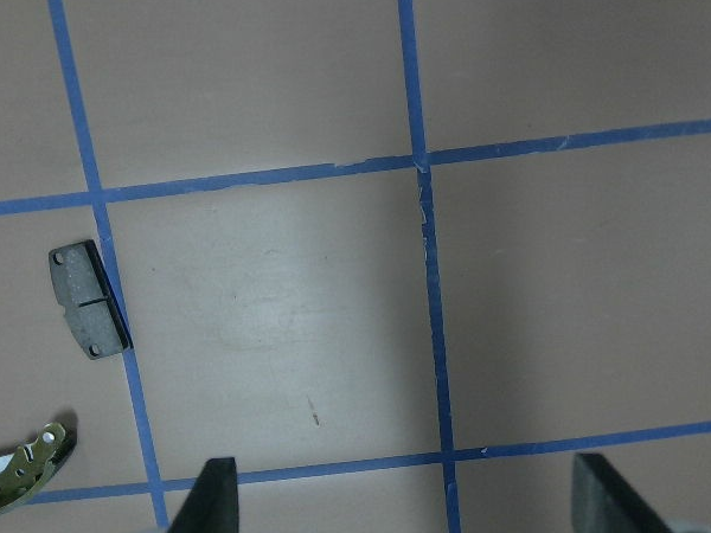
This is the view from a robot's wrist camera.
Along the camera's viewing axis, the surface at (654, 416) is 43.9 cm out.
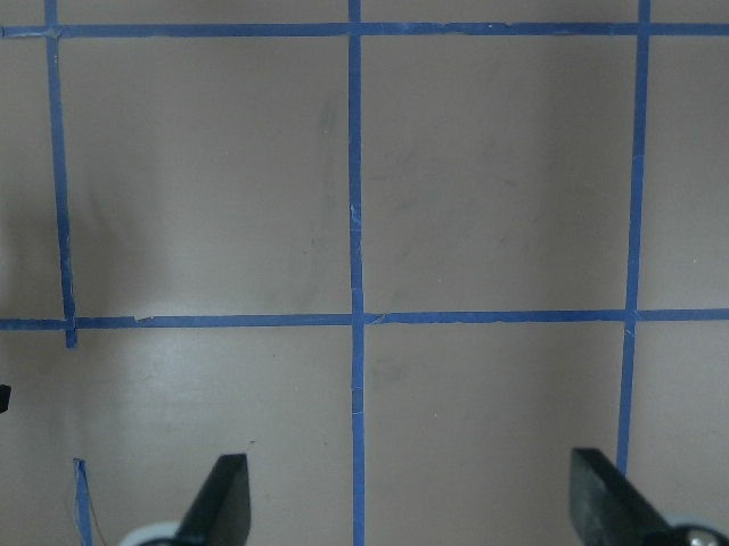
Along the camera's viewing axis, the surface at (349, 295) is 45.5 cm out.
